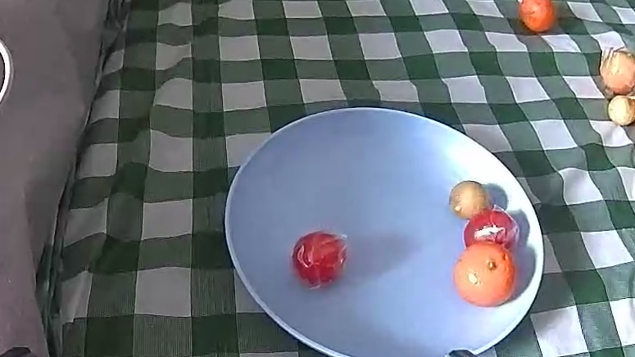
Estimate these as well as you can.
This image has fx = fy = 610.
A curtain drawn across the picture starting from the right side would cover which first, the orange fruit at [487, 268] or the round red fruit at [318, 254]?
The orange fruit.
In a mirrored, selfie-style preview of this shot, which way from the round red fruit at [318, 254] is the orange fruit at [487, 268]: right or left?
Left.
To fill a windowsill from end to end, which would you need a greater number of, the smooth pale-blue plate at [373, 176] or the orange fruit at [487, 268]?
The orange fruit.
